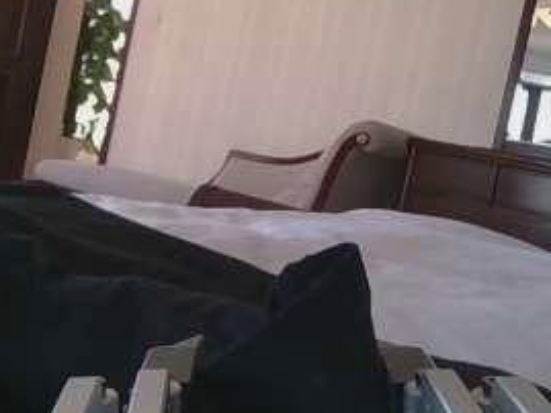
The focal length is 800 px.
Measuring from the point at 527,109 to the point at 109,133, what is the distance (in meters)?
2.557

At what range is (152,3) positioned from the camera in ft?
15.861

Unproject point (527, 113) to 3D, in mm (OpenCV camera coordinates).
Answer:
(1123, -418, 3609)

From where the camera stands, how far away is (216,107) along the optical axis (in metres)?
4.545

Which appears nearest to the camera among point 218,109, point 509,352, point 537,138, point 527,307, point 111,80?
point 509,352

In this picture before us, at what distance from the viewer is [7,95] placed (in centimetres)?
527.3

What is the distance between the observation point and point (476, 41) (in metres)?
3.784

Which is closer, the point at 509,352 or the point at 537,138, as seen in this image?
the point at 509,352

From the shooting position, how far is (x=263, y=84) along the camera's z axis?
4.391 m

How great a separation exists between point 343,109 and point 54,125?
235.8cm

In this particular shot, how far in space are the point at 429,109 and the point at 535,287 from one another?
2.987m

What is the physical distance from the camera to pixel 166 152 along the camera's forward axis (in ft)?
15.499

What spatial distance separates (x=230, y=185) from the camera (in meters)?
4.242

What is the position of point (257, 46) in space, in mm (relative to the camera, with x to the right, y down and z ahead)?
(-104, -891, 4418)

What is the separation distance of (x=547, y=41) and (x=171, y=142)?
217.6cm

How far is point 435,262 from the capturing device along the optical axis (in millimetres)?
1016

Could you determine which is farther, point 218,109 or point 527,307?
point 218,109
